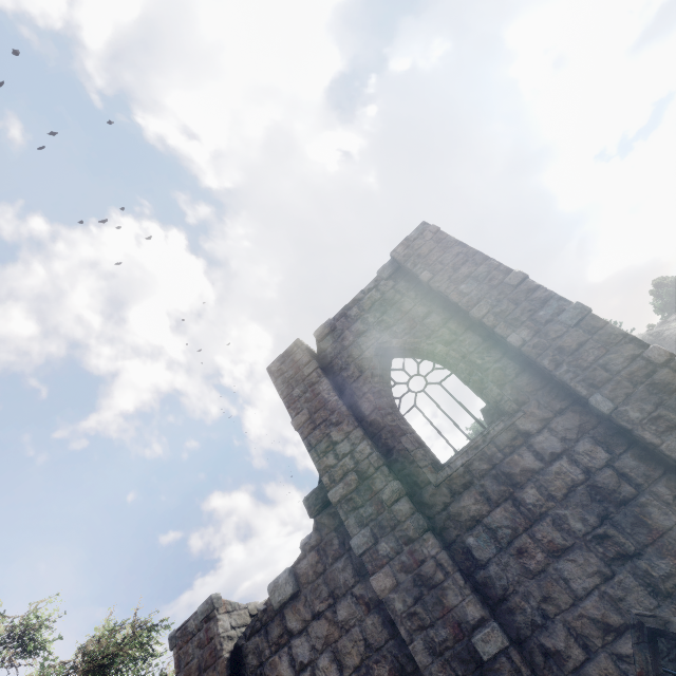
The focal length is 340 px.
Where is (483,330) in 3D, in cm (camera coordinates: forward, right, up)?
(722, 310, 17)

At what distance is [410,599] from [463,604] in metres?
0.81

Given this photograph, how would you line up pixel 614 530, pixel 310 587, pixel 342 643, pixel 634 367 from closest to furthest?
pixel 614 530, pixel 634 367, pixel 342 643, pixel 310 587

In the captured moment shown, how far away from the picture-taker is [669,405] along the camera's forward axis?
4945 mm

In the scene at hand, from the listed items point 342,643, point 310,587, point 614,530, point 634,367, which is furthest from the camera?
point 310,587

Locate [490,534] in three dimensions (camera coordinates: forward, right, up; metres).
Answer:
(5.50, 2.49, -3.21)

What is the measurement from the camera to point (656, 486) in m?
4.84

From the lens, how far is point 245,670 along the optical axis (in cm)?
644

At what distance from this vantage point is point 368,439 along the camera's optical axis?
23.0 ft

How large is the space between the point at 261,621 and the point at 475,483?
199 inches

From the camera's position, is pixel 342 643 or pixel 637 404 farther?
pixel 342 643

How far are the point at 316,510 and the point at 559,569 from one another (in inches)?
169

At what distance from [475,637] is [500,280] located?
6157 mm

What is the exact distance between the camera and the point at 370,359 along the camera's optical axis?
8289 millimetres

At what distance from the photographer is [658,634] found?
439cm

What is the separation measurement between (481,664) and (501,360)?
4.73 m

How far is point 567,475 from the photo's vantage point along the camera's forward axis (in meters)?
5.38

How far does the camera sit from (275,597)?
264 inches

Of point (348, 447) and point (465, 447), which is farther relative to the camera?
point (348, 447)

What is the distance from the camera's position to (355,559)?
6348 mm

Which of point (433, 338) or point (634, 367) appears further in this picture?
point (433, 338)

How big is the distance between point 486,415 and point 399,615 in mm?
12079

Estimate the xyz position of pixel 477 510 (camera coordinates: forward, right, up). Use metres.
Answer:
(5.75, 2.38, -2.94)
